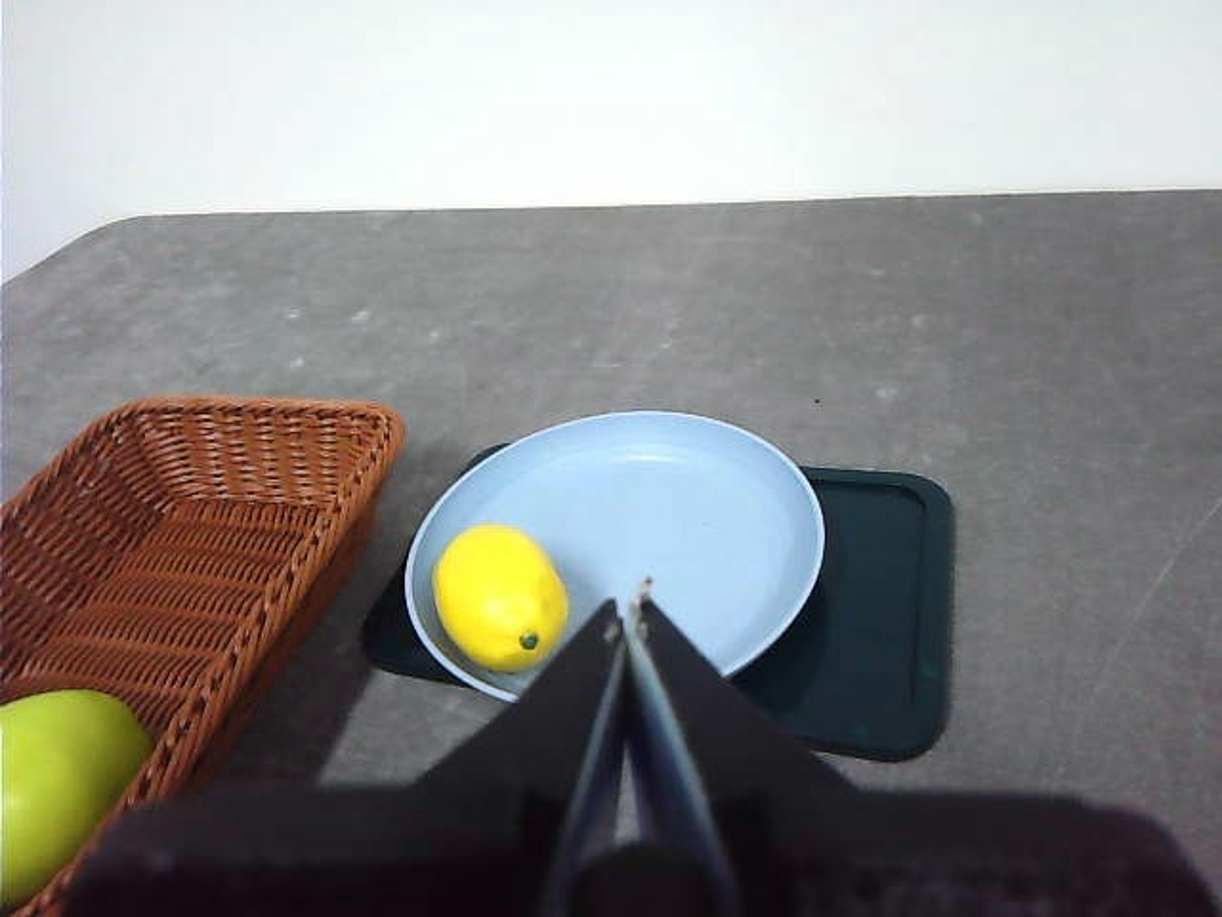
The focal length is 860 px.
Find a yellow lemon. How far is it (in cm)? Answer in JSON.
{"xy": [499, 591], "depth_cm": 35.2}
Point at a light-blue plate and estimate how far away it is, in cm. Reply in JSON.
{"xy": [680, 501], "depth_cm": 44.5}
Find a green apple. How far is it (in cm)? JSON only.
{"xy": [73, 746], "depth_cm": 31.1}
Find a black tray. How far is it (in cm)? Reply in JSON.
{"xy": [850, 679], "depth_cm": 35.9}
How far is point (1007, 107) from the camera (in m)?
0.650
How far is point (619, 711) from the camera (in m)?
0.111
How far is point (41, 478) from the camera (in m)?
0.443
